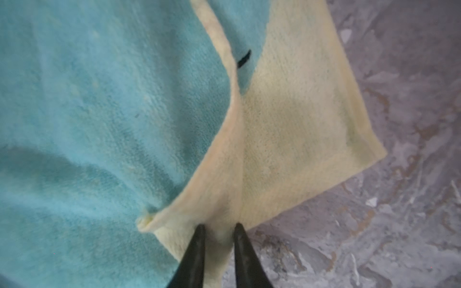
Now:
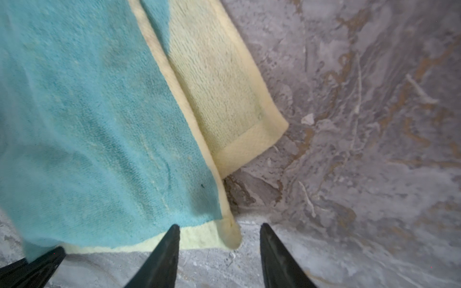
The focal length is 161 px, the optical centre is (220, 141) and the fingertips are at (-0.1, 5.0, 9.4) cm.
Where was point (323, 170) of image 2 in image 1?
[374, 246]
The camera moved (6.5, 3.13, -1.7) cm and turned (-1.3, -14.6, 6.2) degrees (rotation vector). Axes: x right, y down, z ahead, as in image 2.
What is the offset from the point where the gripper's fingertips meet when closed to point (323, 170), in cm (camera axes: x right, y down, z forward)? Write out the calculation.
Same point in image 1: (374, 246)
Lens distortion: small
Without the rotation = (374, 246) rotated by (1.3, 14.6, -6.2) degrees = (493, 254)
Parallax in x = 493 − 323 = 170 px
Pixels from centre = 493 − 220 = 273 px
Depth = (focal length × move right − pixels from centre × move ahead) ÷ parallax = (161 × 6.5 − 273 × (-1.7)) ÷ 170 = (1046.5 − (-464.1)) ÷ 170 = 1510.6 ÷ 170 = 8.9 cm
Right of the camera = (x − centre x) × depth ÷ focal length = (323 − 220) × 8.9 ÷ 161 = 5.7 cm
Down from the camera = (y − centre y) × depth ÷ focal length = (170 − 141) × 8.9 ÷ 161 = 1.6 cm
Offset = (right, down, depth) − fingertips = (5.7, 1.6, 8.9) − (-0.1, 5.0, 9.4) = (5.8, -3.4, -0.5) cm
Between the fingers? no
